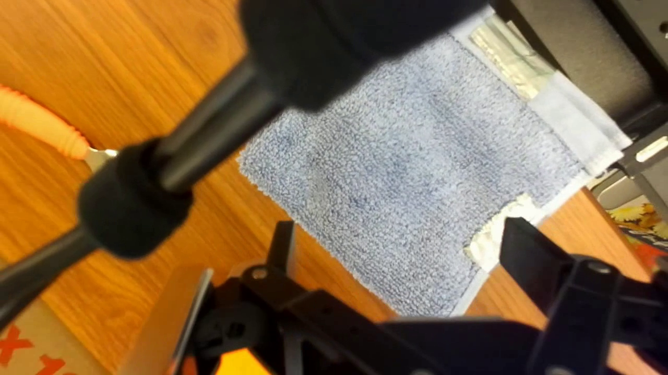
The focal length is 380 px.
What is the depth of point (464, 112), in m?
0.231
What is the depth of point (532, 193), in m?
0.235
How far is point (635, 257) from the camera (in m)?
0.240
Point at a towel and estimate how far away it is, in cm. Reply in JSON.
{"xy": [397, 170], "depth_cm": 23.9}
